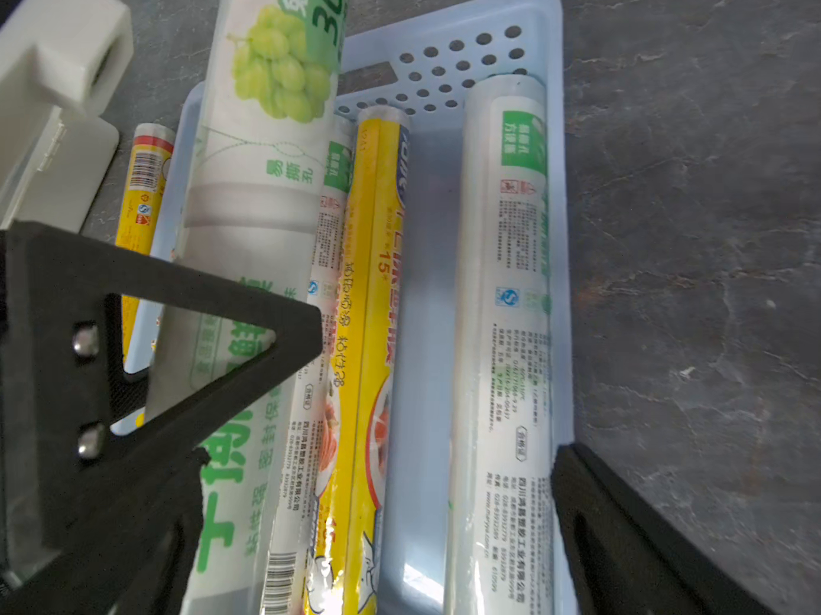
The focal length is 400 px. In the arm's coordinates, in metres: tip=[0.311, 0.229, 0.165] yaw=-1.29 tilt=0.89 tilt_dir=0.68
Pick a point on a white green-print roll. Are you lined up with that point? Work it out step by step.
White green-print roll: pixel (247, 236)
Going straight down, the gripper lands at: (473, 443)
Gap right in the image ≈ -0.041 m
Gap up in the image ≈ 0.062 m
Image right, in the arm's axes = (cos(yaw), sin(yaw)) = (cos(-1.29), sin(-1.29)) = (0.277, -0.961)
Image up, in the arm's axes = (-sin(yaw), cos(yaw)) = (0.961, 0.277)
Move = gap right × image right + gap up × image up = -0.041 × (0.277, -0.961) + 0.062 × (0.961, 0.277) = (0.048, 0.057) m
New position = tip + move = (0.311, 0.229) + (0.048, 0.057) = (0.359, 0.286) m
Distance to move = √(0.048² + 0.057²) = 0.075 m
Lined up (within 0.02 m)? 0.075 ≥ 0.02, so no
